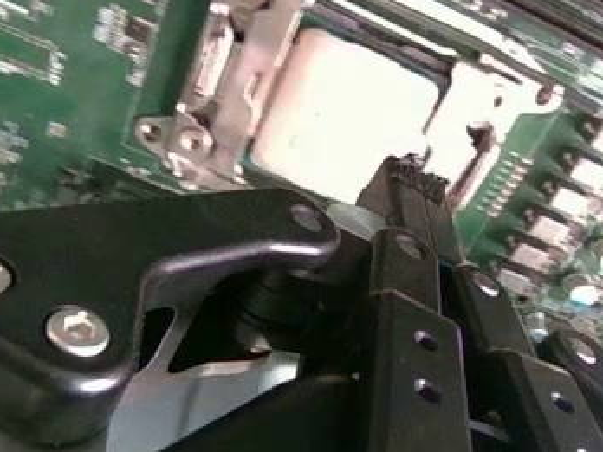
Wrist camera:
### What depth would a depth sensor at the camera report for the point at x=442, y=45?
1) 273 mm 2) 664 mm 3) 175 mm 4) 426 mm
3

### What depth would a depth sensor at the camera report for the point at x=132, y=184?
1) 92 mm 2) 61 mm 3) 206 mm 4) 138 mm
3

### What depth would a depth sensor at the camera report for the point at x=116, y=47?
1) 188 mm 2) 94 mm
1

